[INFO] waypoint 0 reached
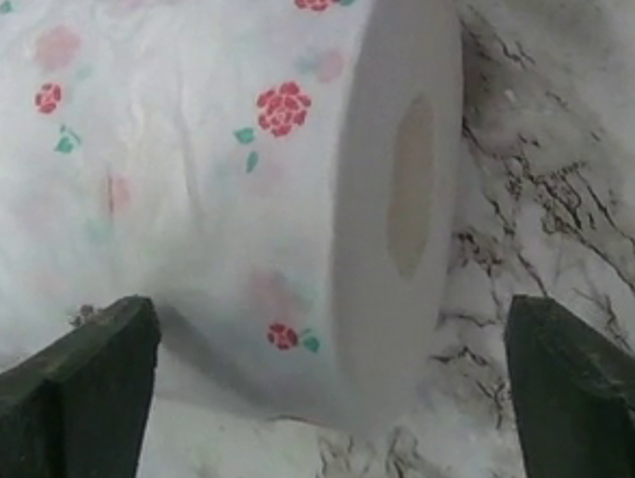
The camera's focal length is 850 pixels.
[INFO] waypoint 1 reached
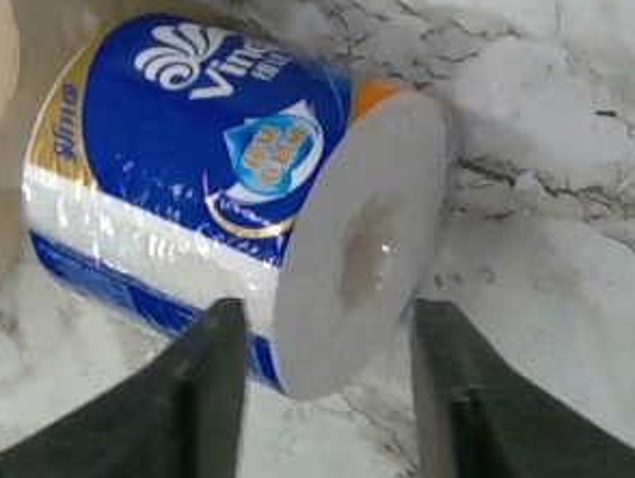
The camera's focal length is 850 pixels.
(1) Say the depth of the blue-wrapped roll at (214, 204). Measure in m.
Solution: About 0.235 m
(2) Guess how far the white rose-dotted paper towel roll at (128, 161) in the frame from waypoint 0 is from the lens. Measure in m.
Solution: About 0.149 m
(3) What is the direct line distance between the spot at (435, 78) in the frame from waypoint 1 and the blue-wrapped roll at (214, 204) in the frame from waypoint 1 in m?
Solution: About 0.111 m
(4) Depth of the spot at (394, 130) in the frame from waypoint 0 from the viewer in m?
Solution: About 0.161 m
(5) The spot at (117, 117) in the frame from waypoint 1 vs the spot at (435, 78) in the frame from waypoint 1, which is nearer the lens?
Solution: The spot at (117, 117) in the frame from waypoint 1
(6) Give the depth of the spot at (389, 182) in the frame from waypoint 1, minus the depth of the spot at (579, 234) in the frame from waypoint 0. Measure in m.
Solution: 0.039 m
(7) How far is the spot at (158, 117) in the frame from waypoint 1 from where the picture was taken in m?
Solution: About 0.248 m
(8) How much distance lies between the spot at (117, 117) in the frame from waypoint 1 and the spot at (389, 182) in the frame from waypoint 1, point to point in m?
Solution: About 0.083 m
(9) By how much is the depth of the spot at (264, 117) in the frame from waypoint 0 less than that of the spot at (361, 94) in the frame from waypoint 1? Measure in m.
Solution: 0.103 m
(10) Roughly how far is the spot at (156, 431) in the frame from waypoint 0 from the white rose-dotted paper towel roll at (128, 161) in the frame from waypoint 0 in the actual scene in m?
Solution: About 0.152 m
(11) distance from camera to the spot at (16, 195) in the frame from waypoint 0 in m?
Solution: About 0.158 m
